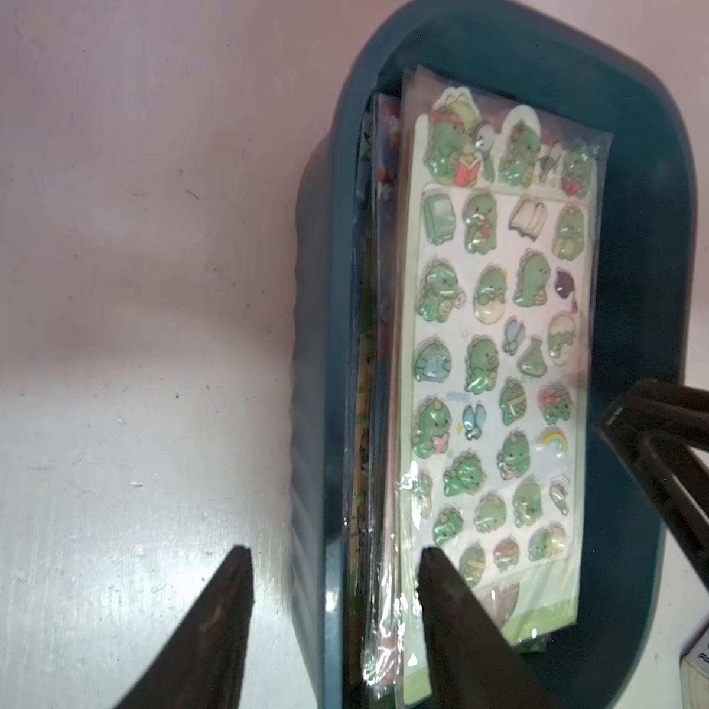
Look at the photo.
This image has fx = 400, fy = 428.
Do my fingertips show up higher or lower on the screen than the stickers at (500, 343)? lower
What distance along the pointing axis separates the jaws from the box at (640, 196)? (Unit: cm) 11.9
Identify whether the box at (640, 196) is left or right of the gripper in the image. right
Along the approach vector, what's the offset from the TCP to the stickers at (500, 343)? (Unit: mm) 80
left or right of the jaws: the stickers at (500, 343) right
